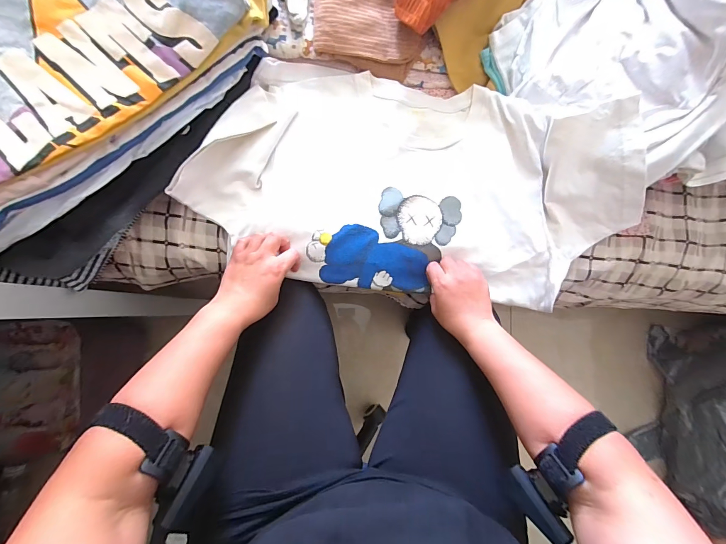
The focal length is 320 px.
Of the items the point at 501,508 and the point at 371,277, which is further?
the point at 371,277

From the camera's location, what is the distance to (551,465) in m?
0.299

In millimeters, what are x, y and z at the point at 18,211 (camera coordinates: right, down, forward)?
(-338, -59, 319)

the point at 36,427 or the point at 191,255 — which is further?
the point at 36,427

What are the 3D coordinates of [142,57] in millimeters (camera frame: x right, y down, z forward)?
(-240, -234, 353)

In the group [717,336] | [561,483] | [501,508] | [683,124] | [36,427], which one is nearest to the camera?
[561,483]

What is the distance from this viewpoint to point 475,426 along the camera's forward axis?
0.404 meters

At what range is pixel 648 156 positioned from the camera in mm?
418

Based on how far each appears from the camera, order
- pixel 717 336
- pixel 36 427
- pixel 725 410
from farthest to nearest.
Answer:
pixel 717 336, pixel 725 410, pixel 36 427

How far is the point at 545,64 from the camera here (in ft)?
1.458

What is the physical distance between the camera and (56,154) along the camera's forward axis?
1.043ft

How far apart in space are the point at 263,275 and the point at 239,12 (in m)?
0.303

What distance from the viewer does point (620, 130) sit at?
42.5 centimetres

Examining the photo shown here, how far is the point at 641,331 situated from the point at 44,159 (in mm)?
1477

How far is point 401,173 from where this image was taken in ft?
1.525

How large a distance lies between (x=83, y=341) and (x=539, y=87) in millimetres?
912

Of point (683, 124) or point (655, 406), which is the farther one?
point (655, 406)

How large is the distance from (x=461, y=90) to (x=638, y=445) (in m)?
1.216

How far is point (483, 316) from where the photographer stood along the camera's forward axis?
0.437 metres

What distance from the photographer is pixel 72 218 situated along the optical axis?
1.146ft

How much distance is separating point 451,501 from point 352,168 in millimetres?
419

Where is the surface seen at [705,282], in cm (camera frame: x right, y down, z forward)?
(53.9, 1.6, 51.1)

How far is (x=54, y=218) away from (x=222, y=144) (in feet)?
0.638
